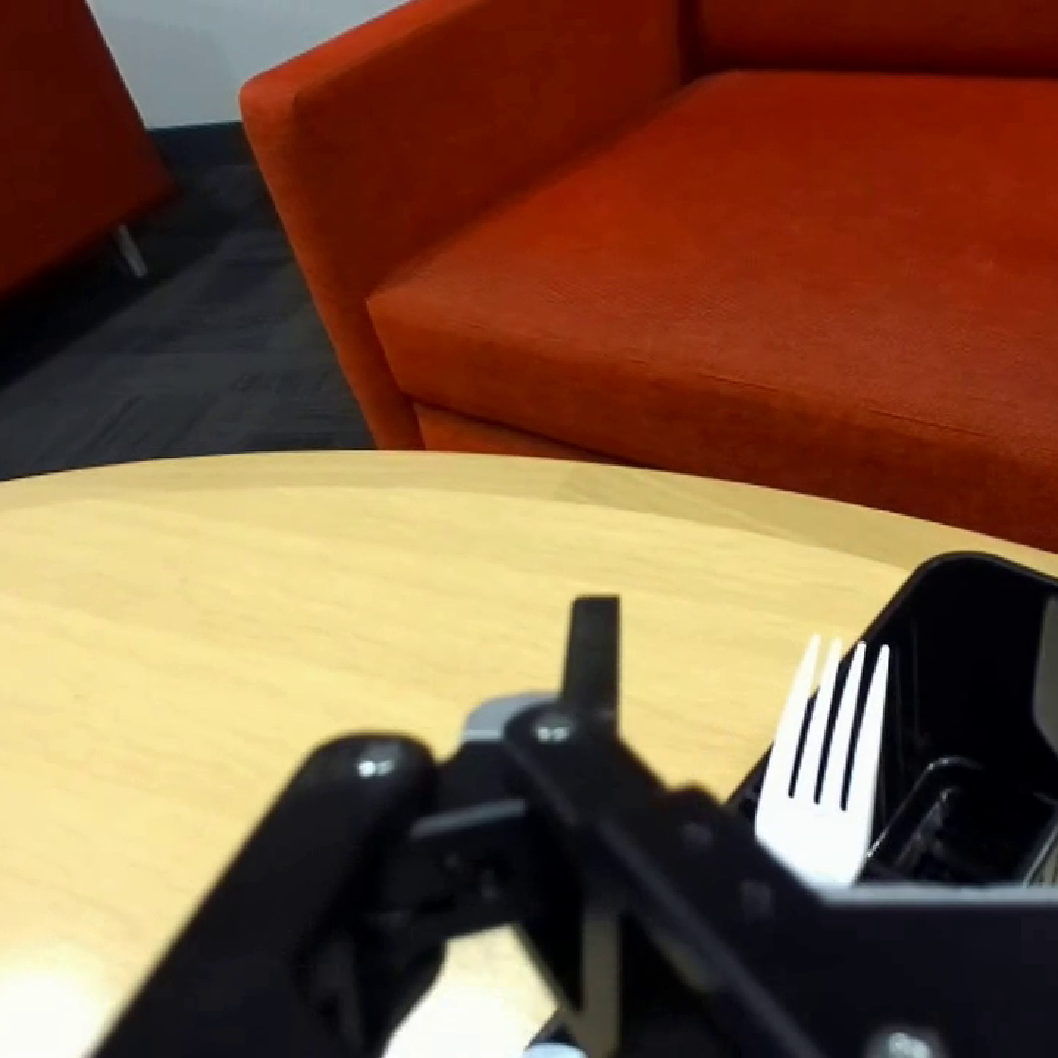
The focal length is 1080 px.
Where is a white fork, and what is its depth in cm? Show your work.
Position in the image: (817, 829)
Opposite edges: (771, 752), (880, 770)
Size in pixels = √((880 - 771)² + (770 - 752)²) = 110 px
Physical size ≈ 2.4 cm
Depth = focal length × physical size / size in pixels = 1080 × 2.4 / 110 = 23.6 cm
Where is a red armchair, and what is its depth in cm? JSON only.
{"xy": [857, 296], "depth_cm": 79.3}
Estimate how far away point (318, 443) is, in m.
1.592
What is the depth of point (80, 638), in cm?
51.0
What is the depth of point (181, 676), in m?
0.478
